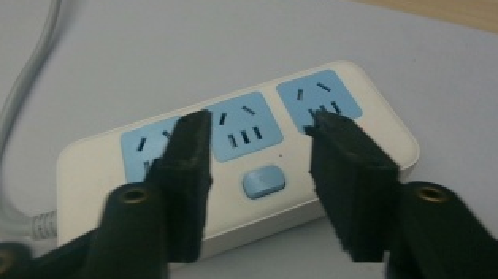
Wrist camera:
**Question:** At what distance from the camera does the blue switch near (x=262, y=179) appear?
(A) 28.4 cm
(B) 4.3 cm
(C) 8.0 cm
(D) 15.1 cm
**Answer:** D

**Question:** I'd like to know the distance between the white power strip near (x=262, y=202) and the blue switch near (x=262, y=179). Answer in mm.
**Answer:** 10 mm

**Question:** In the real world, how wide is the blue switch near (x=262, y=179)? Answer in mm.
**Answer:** 12 mm

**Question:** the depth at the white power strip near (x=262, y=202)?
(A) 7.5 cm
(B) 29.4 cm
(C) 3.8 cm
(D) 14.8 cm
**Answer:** D

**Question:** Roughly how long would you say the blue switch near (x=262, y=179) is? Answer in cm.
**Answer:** 1.7 cm

